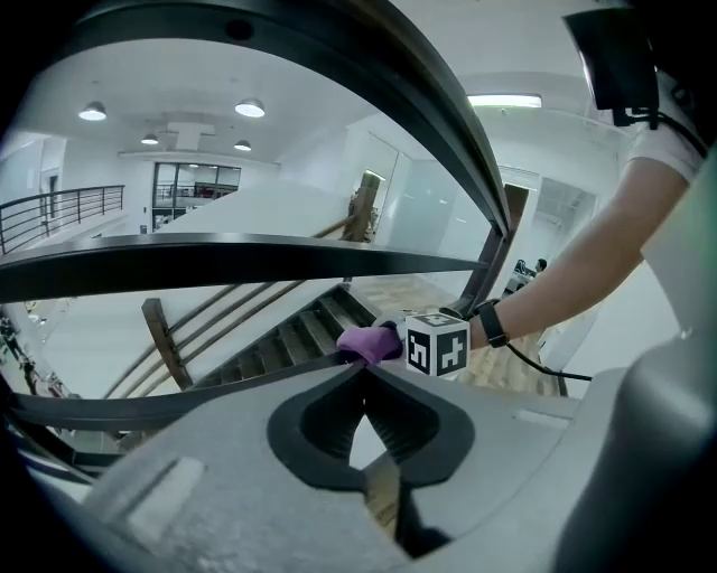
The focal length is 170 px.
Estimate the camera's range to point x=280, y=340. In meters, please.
1.549 m or so.

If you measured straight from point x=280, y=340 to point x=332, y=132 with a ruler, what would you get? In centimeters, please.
roughly 322.2 cm

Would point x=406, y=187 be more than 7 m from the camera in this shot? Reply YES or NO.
NO

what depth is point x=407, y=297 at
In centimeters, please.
I'd say 210.3 cm.

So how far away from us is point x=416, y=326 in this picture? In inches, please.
Point x=416, y=326 sits about 9.2 in away.

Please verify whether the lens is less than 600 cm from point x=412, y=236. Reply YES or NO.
YES

